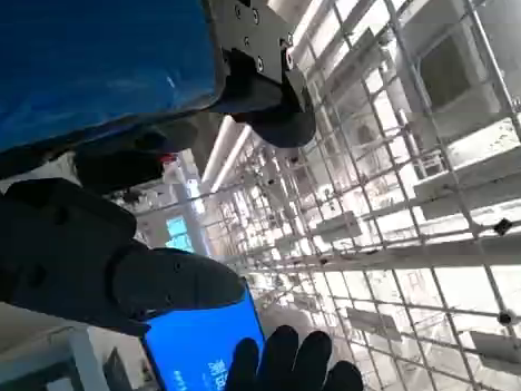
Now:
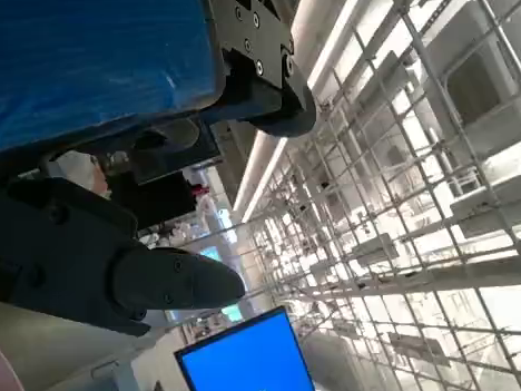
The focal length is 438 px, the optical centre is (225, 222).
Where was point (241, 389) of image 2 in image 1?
[198, 358]
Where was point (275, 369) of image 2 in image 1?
[233, 339]
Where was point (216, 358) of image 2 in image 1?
[175, 326]
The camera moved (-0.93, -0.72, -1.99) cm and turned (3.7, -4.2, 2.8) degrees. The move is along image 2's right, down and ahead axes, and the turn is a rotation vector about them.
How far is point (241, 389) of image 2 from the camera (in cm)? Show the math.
In image 1: (198, 358)
Lens distortion: small
Without the rotation = (198, 358) rotated by (-3.7, 4.2, -2.8) degrees = (237, 390)
Parallax in x = 237 − 241 = -4 px, too small to triangulate
Depth ≈ 117.2 cm
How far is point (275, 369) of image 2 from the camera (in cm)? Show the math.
In image 1: (233, 339)
Lens distortion: small
Without the rotation = (233, 339) rotated by (-3.7, 4.2, -2.8) degrees = (272, 369)
Parallax in x = 272 − 275 = -3 px, too small to triangulate
Depth ≈ 119.9 cm
